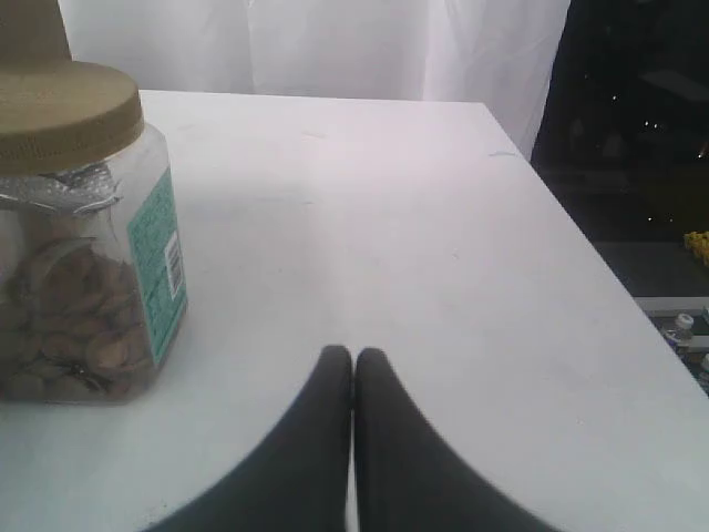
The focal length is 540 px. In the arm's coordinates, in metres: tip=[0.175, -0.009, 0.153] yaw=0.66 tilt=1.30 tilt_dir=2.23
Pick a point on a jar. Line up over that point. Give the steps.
Jar: pixel (78, 222)
Going straight down, the gripper lands: below the picture
Offset right in the picture ~ -0.119 m
Offset up in the picture ~ 0.124 m
Picture right, in the arm's axes = (cos(yaw), sin(yaw)) = (cos(0.66), sin(0.66)) = (0.790, 0.613)
Picture up, in the arm's axes = (-sin(yaw), cos(yaw)) = (-0.613, 0.790)
Move = offset right * picture right + offset up * picture up = -0.119 * (0.790, 0.613) + 0.124 * (-0.613, 0.790) = (-0.170, 0.025) m
Goal = tip + move = (0.175, -0.009) + (-0.170, 0.025) = (0.005, 0.016) m
Distance to move = sqrt((-0.170)**2 + 0.025**2) = 0.172 m
Lined up to begin with (within 0.02 m)? 0.172 >= 0.02, so no
